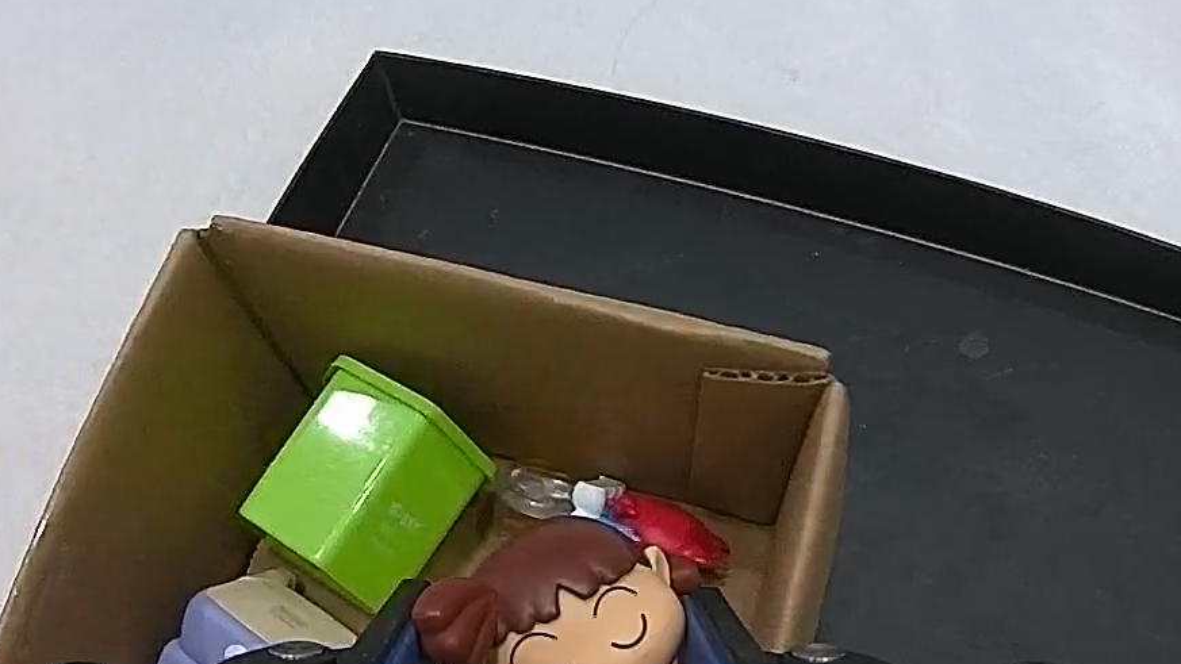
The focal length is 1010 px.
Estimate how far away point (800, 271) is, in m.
0.322
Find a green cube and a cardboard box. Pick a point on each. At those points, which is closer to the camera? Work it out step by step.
Green cube: at (378, 471), depth ≈ 24.2 cm
Cardboard box: at (731, 421), depth ≈ 22.0 cm
Comparison: 22.0 < 24.2
Closer: cardboard box
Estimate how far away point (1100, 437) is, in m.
0.287
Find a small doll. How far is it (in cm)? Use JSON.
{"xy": [558, 641], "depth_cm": 12.2}
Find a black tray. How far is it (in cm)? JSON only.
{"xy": [1174, 476], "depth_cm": 27.8}
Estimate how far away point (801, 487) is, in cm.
19.7
